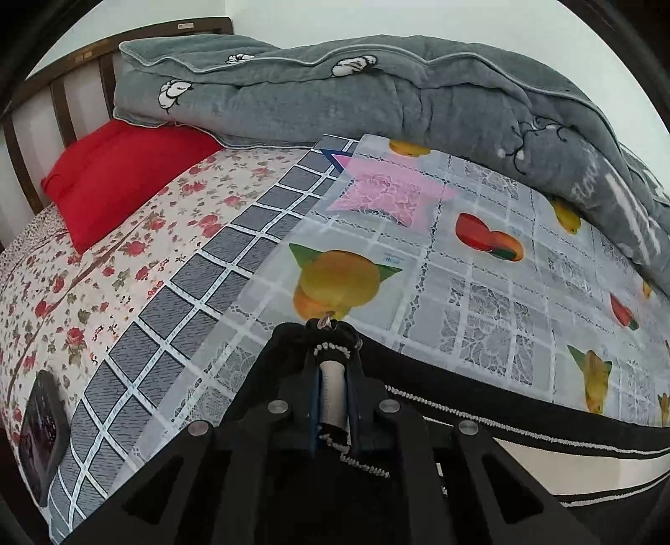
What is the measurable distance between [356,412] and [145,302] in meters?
0.178

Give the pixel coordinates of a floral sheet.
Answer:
[104, 273]

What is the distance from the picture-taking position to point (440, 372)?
0.407 ft

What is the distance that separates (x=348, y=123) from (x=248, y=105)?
0.150 meters

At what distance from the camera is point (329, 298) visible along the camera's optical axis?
0.549ft

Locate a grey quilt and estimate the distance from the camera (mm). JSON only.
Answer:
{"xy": [377, 100], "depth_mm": 280}

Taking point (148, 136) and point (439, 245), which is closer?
point (439, 245)

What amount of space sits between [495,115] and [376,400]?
0.374 meters

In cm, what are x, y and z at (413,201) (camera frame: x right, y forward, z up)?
(8.5, 24.3, 9.1)

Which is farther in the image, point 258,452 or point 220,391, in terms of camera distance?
point 220,391

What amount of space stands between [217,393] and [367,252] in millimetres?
143

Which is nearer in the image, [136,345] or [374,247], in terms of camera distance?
[136,345]

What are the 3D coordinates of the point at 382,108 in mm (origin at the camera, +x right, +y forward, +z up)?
(71, 286, 250)

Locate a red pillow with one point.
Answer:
(121, 176)

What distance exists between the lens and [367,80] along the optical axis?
26.8cm

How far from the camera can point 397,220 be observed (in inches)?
8.81

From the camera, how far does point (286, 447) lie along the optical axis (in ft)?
0.211

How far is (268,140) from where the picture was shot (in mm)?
330

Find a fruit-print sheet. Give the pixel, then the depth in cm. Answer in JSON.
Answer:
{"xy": [481, 273], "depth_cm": 18.9}

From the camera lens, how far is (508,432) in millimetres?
103

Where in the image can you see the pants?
[569,469]

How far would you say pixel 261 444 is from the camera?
0.060 metres
